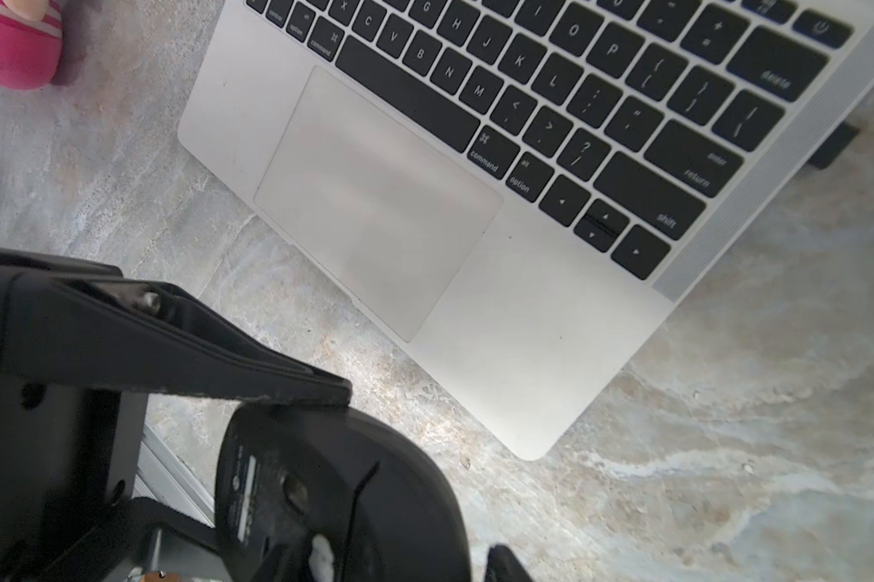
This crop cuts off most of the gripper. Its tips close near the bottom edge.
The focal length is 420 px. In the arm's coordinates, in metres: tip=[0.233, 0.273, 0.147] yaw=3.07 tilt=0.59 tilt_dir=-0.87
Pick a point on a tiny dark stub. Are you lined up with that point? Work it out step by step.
Tiny dark stub: pixel (831, 146)
Spot straight below the gripper: (398, 569)
Offset right in the image ≈ 0.118 m
Offset up in the image ≈ 0.113 m
Image right, in the arm's axes = (cos(yaw), sin(yaw)) = (cos(3.07), sin(3.07)) = (-0.997, 0.072)
Image up, in the arm's axes = (-sin(yaw), cos(yaw)) = (-0.072, -0.997)
Move = offset right × image right + offset up × image up = 0.118 × (-0.997, 0.072) + 0.113 × (-0.072, -0.997) = (-0.126, -0.104) m
Goal = tip + move = (0.233, 0.273) + (-0.126, -0.104) = (0.107, 0.169) m
Length of the move = √((-0.126)² + (-0.104)²) = 0.163 m
Lined up (within 0.02 m)? 0.163 ≥ 0.02, so no
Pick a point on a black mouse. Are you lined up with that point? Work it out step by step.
Black mouse: pixel (394, 506)
Spot straight below the gripper: (398, 569)
Offset right in the image ≈ 0.004 m
Offset up in the image ≈ 0.018 m
Image right, in the arm's axes = (cos(yaw), sin(yaw)) = (cos(3.07), sin(3.07)) = (-0.997, 0.072)
Image up, in the arm's axes = (-sin(yaw), cos(yaw)) = (-0.072, -0.997)
Move = offset right × image right + offset up × image up = 0.004 × (-0.997, 0.072) + 0.018 × (-0.072, -0.997) = (-0.005, -0.018) m
Goal = tip + move = (0.233, 0.273) + (-0.005, -0.018) = (0.228, 0.255) m
Length of the move = √((-0.005)² + (-0.018)²) = 0.019 m
Lined up (within 0.02 m)? 0.019 < 0.02, so yes
